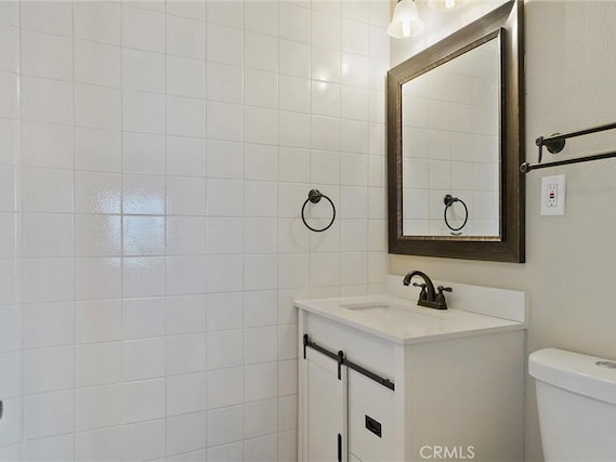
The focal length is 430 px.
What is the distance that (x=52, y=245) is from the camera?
1448 millimetres

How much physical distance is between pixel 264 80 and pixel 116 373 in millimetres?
1249

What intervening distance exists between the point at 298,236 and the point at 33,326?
0.99 metres

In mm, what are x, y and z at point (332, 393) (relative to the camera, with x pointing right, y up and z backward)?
(89, -578, -1534)

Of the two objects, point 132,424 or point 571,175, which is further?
point 132,424

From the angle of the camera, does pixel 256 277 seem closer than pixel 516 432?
No

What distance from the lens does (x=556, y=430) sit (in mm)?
1106

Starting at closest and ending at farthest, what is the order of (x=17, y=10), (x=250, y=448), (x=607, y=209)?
(x=607, y=209) → (x=17, y=10) → (x=250, y=448)

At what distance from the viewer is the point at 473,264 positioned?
159 cm

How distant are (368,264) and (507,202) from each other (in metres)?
0.70

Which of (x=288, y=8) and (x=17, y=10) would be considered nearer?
(x=17, y=10)

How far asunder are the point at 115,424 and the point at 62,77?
122 centimetres

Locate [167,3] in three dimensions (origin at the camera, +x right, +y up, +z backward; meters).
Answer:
(-0.52, 0.85, -1.61)

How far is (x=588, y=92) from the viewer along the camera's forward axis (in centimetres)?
122

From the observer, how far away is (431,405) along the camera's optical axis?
1214mm

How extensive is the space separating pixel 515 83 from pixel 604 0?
30 centimetres

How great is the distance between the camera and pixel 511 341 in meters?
1.37

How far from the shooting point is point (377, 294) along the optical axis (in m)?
1.98

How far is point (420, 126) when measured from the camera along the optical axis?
183cm

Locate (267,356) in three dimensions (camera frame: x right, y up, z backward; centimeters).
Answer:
(-16, -52, -177)

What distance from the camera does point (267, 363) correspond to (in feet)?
5.80

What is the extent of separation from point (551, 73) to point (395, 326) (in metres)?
0.91

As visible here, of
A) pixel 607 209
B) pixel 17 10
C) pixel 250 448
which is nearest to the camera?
pixel 607 209
